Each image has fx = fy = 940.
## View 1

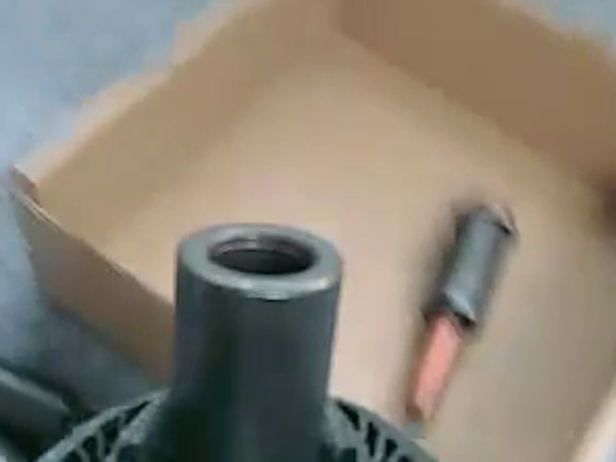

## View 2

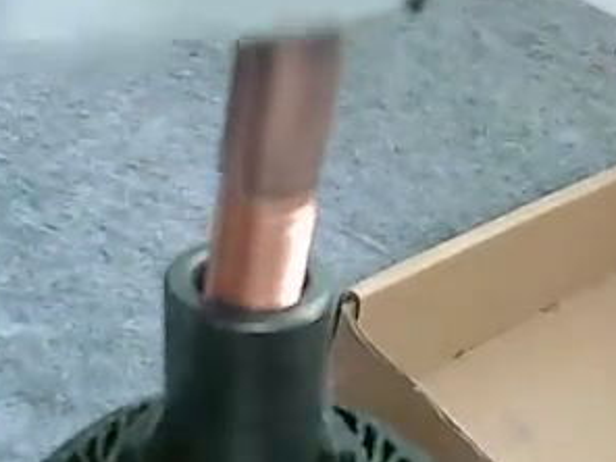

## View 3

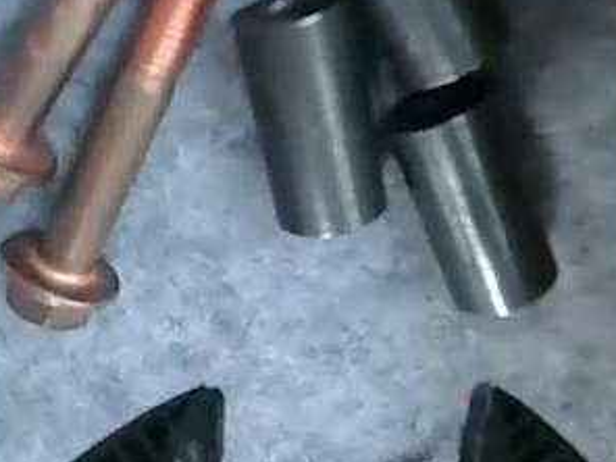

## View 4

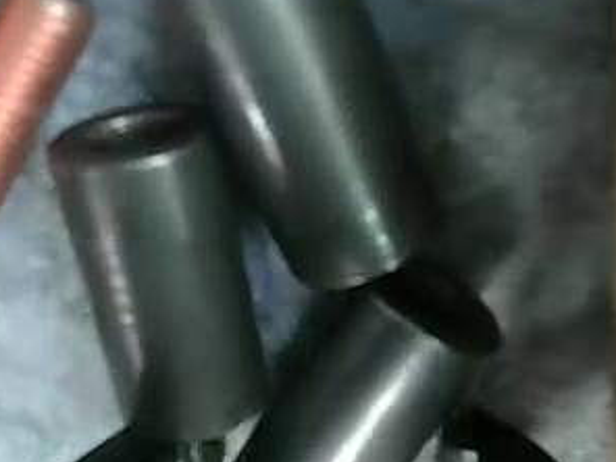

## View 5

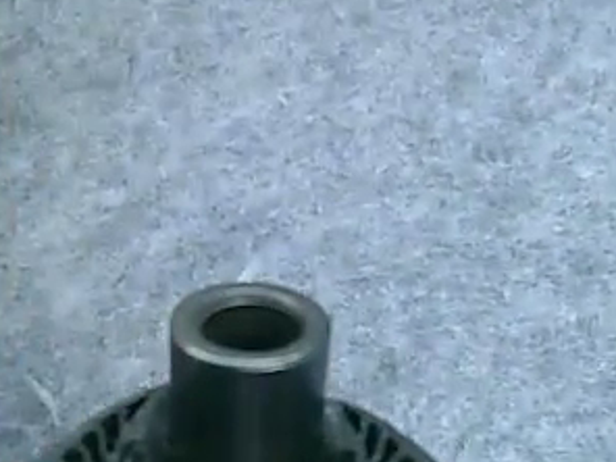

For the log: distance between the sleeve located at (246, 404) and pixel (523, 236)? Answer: around 131mm
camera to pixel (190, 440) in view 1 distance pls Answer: around 111mm
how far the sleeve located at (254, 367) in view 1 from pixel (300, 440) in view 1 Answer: around 13mm
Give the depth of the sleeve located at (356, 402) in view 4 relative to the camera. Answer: around 96mm
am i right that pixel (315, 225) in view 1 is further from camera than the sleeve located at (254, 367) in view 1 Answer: yep
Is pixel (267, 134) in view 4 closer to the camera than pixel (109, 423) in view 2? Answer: yep
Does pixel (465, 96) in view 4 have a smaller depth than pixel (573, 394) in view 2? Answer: yep
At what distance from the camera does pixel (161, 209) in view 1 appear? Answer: around 296mm
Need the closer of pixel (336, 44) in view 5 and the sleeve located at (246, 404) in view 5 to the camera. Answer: the sleeve located at (246, 404) in view 5
